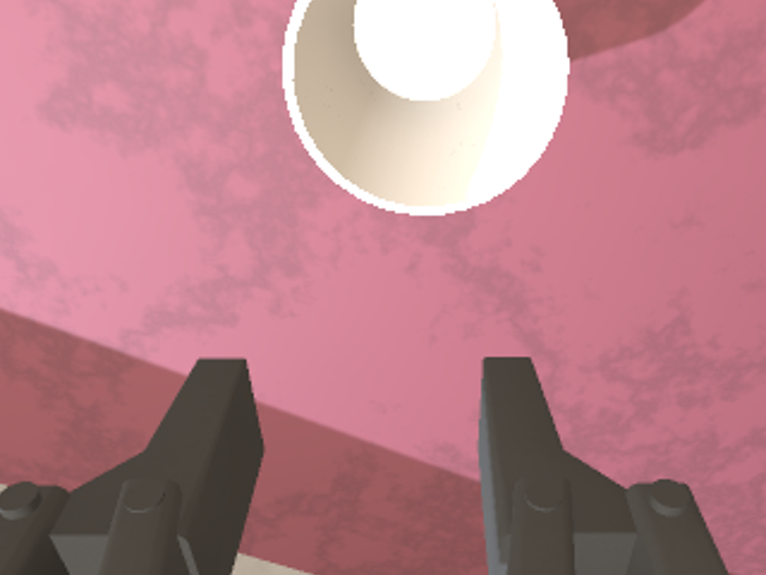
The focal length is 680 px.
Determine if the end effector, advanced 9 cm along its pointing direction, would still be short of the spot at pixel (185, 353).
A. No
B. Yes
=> B. Yes
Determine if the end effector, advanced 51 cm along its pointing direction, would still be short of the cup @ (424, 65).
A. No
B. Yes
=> A. No
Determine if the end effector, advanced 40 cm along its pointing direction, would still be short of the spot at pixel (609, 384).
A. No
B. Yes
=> A. No
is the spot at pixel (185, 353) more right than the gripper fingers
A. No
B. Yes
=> A. No
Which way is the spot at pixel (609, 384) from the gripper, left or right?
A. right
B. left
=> A. right
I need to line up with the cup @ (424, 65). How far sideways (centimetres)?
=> Right 0.9 cm
